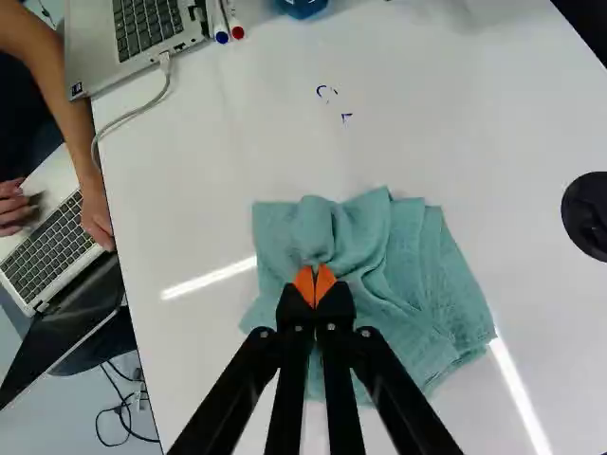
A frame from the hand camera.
The photo places the point at <131, 230> at a depth of 26.9 cm.
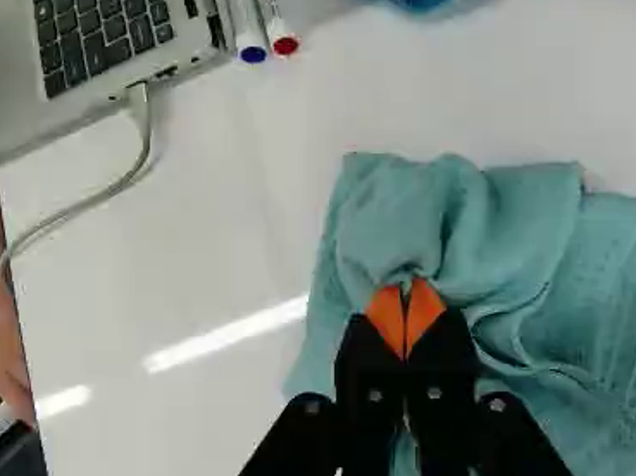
The photo places the point at <176, 402> at a depth of 26.0 cm.
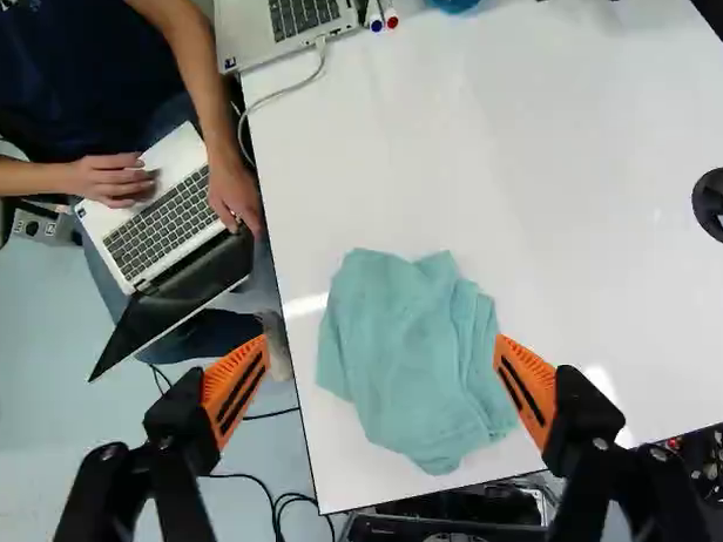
The photo places the point at <330, 108> at a depth of 38.7 cm.
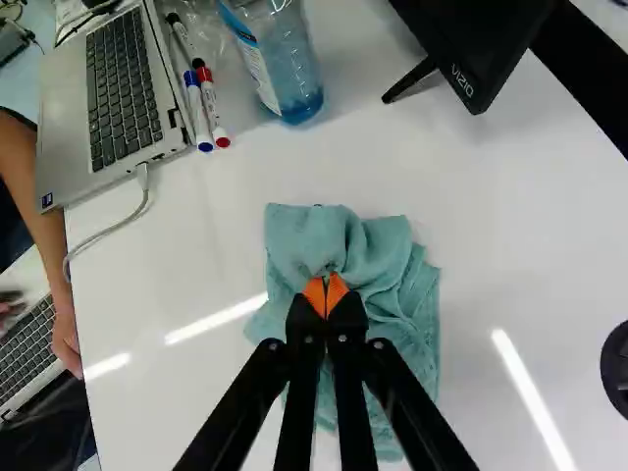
The photo places the point at <262, 17> at a depth of 16.8 cm.
